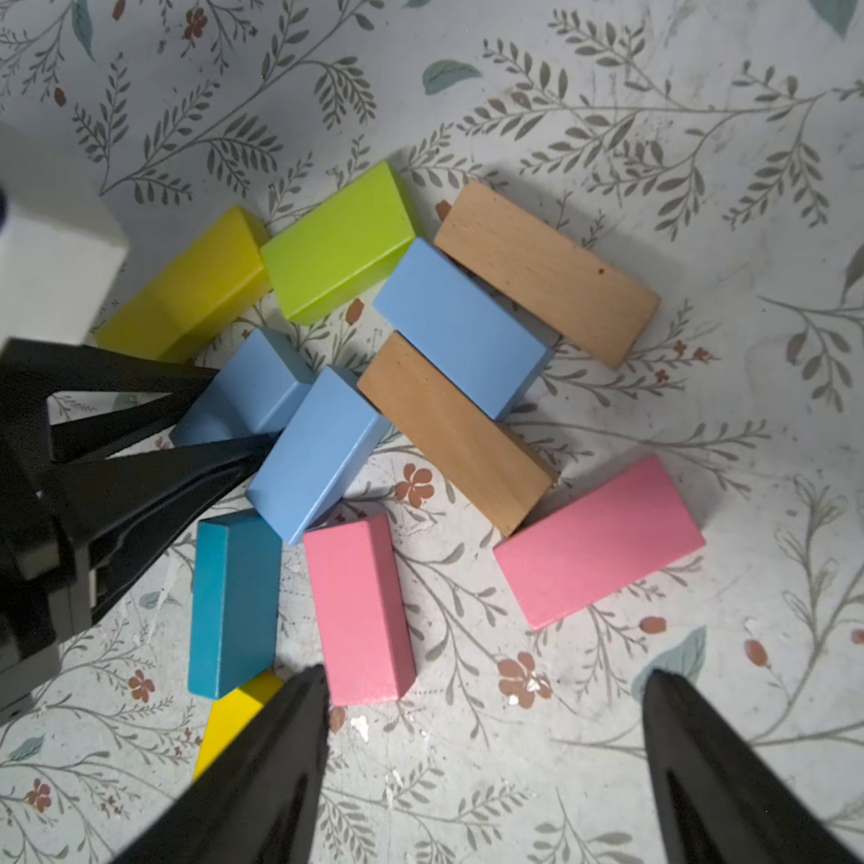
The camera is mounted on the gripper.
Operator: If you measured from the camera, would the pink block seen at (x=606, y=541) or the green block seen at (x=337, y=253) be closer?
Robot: That would be the pink block.
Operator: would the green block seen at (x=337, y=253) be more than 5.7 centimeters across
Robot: No
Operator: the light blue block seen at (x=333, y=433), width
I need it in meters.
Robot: I'd estimate 0.031 meters.
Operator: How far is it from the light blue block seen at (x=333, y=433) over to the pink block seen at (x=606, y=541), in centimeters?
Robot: Close to 10.4 centimeters.
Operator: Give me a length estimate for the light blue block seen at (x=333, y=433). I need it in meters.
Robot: Maybe 0.060 meters.
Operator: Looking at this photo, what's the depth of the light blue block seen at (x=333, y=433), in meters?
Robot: That's 0.180 meters.
